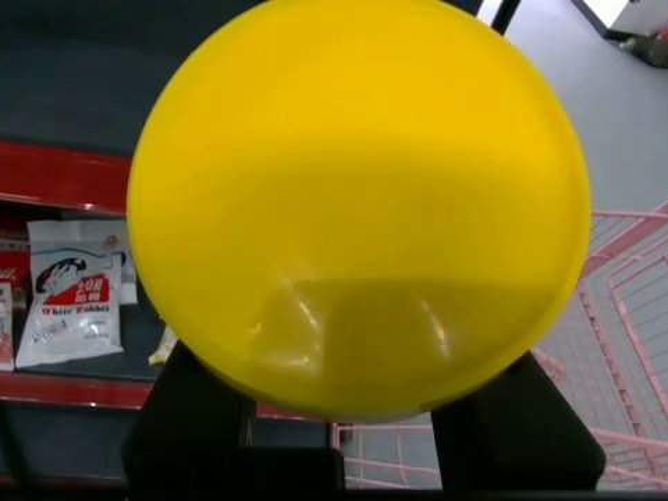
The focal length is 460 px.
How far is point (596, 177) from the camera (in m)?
2.134
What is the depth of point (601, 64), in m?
2.735
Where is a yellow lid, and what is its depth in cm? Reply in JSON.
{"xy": [329, 181], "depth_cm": 7.5}
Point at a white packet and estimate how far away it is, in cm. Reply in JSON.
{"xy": [71, 329], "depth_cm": 64.3}
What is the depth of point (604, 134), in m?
2.363
